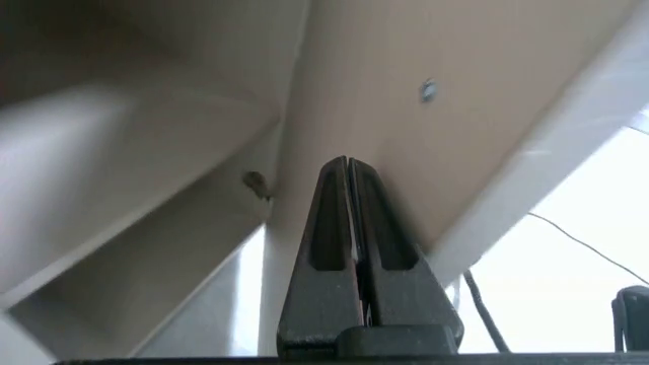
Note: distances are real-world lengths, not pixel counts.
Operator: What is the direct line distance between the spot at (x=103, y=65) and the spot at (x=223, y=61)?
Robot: 17.1 centimetres
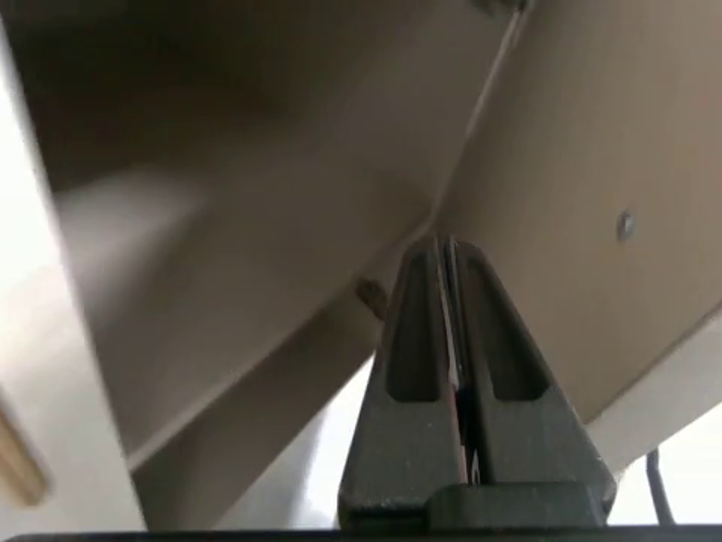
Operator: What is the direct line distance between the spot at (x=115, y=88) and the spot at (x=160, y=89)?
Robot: 4.4 centimetres
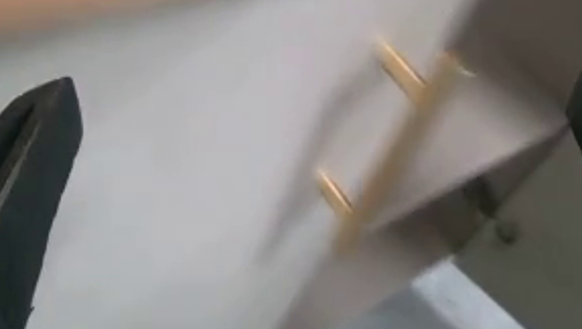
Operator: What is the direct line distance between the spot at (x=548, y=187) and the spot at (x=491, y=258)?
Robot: 15.3 centimetres
